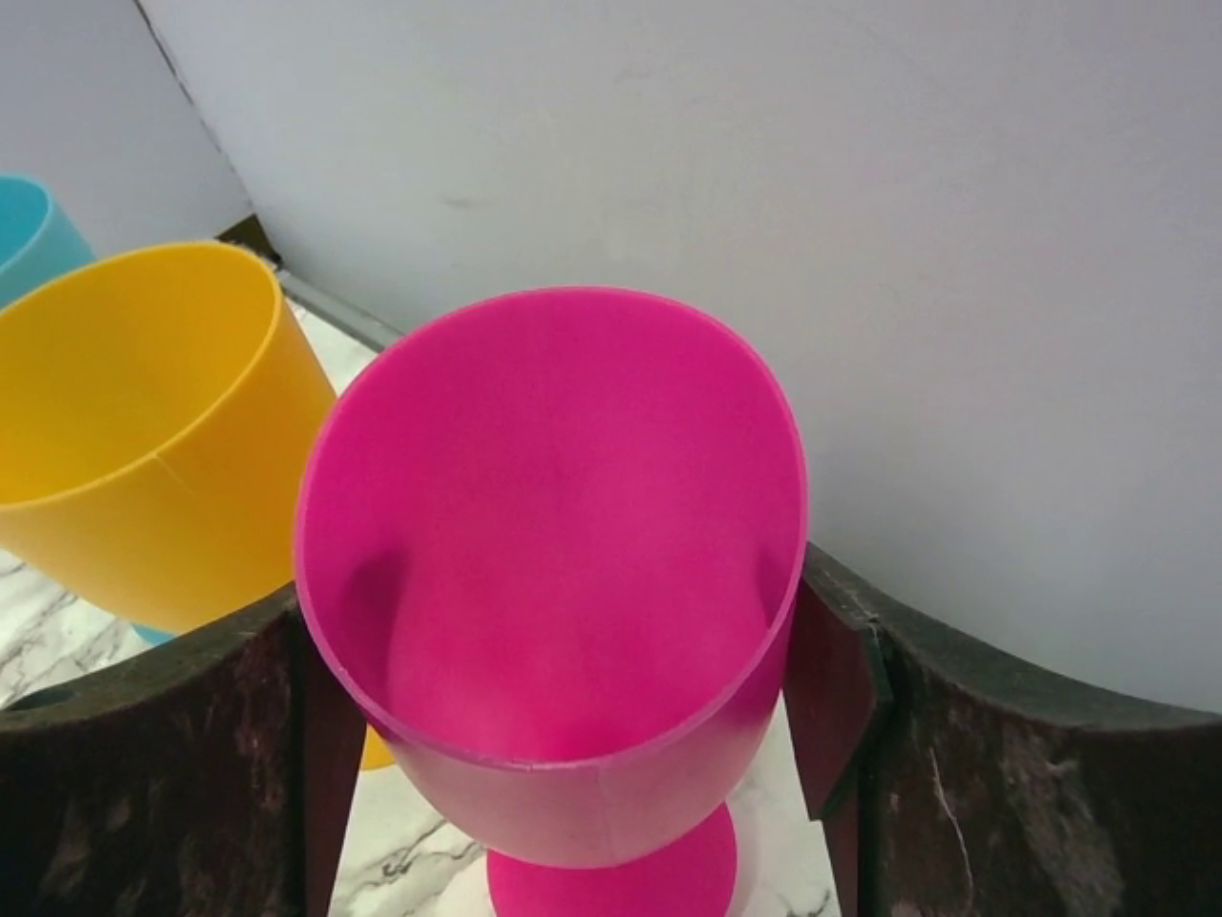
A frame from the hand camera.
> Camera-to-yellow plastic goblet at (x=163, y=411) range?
Roughly 0.202 m.
